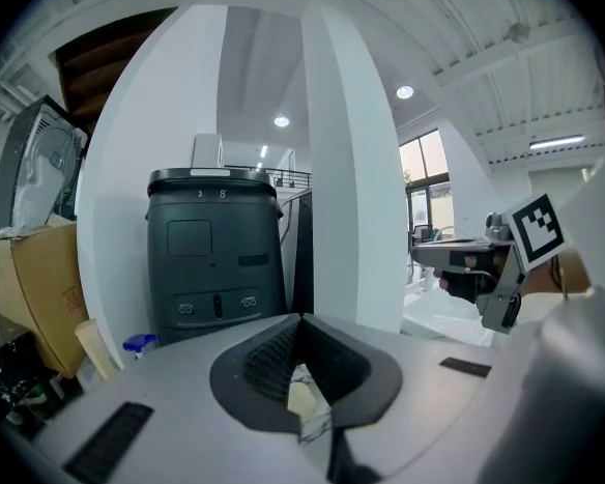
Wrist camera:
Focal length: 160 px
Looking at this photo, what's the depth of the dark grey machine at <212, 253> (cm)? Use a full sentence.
In this image, the depth of the dark grey machine at <212, 253> is roughly 50 cm.
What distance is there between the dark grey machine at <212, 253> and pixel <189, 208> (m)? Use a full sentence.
A straight line from the dark grey machine at <212, 253> to pixel <189, 208> would be 0.18 m long.
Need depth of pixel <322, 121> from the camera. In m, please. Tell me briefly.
The camera sees pixel <322, 121> at a depth of 0.43 m.
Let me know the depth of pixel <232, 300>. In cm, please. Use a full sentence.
From the viewpoint of this photo, pixel <232, 300> is 53 cm away.
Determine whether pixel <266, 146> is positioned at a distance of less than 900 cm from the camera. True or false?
true
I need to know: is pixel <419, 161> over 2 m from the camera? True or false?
true
